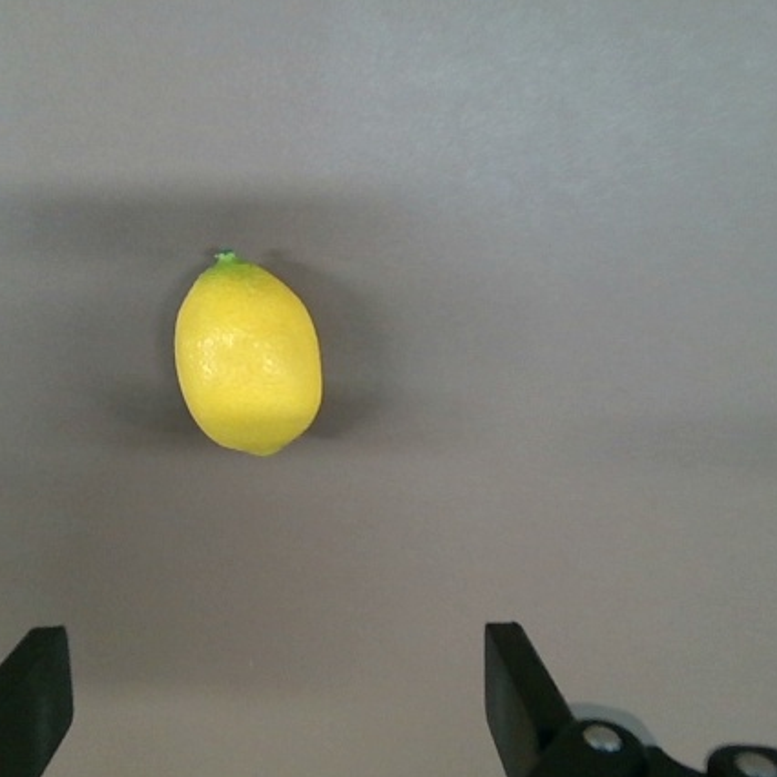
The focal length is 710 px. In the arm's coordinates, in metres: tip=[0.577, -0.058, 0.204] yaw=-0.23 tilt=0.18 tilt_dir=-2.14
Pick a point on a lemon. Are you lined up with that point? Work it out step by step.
Lemon: at (245, 336)
Where the gripper would land: (318, 412)
Offset right in the picture ≈ -0.029 m
Offset up in the picture ≈ 0.039 m
Picture right, in the arm's axes = (cos(yaw), sin(yaw)) = (cos(-0.23), sin(-0.23)) = (0.974, -0.228)
Picture up, in the arm's axes = (-sin(yaw), cos(yaw)) = (0.228, 0.974)
Move = offset right · picture right + offset up · picture up = -0.029 · (0.974, -0.228) + 0.039 · (0.228, 0.974) = (-0.019, 0.045) m
Goal = tip + move = (0.577, -0.058) + (-0.019, 0.045) = (0.558, -0.013) m
Length of the move = √((-0.019)² + 0.045²) = 0.049 m
Lined up (within 0.02 m)? 0.049 ≥ 0.02, so no
